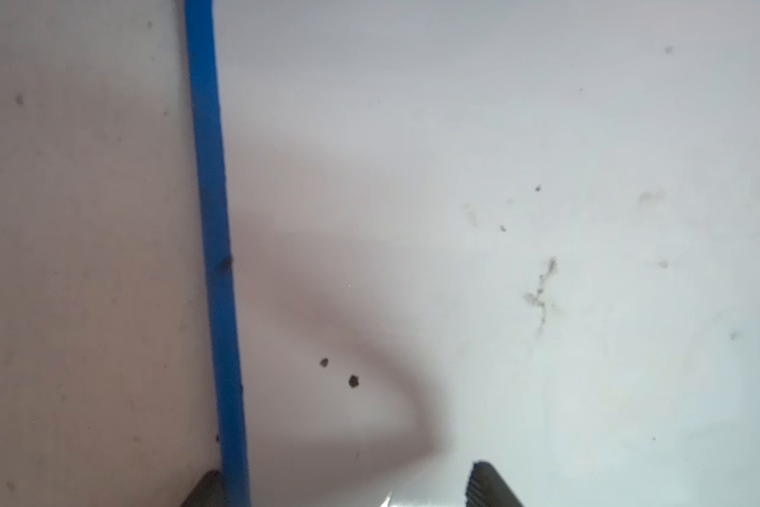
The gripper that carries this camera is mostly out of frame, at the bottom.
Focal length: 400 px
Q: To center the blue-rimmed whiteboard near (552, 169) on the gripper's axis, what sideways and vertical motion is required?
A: 6.1cm right, 6.1cm up
